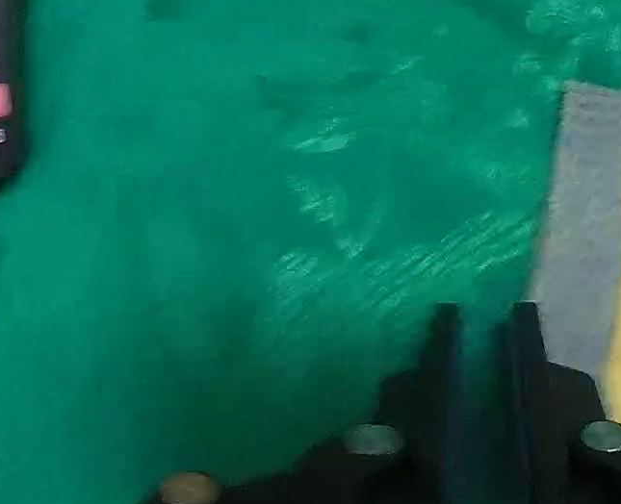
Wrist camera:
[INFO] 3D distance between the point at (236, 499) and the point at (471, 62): 0.121 m
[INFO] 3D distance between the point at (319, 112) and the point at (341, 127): 0.007 m
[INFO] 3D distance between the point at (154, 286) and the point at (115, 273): 0.012 m
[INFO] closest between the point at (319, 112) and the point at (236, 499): the point at (236, 499)
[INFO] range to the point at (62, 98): 0.161 m
